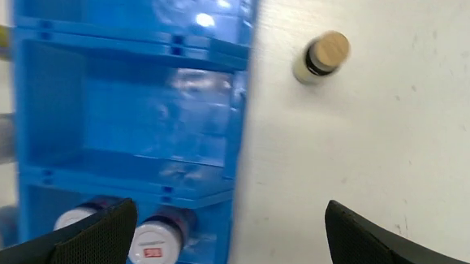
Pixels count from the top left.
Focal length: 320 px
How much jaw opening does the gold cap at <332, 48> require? 2.7 cm.
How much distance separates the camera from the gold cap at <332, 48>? 25.6 cm.
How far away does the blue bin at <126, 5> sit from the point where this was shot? 40.1 cm.
